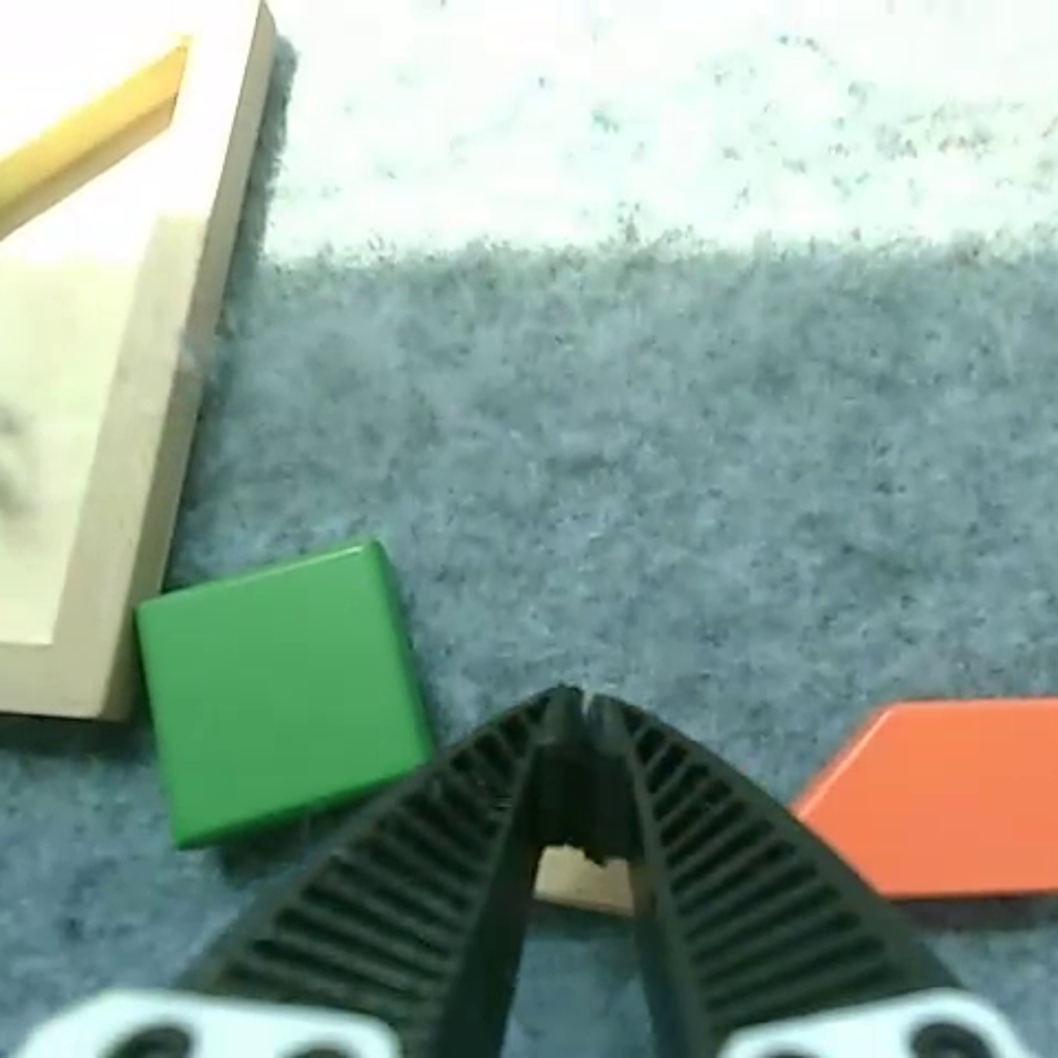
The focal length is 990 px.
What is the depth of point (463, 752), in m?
0.110
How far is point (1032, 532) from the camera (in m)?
0.150
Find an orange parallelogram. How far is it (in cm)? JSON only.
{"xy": [1015, 787], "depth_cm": 13.3}
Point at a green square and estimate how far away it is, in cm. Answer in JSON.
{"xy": [274, 686], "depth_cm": 13.6}
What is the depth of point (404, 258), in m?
0.162
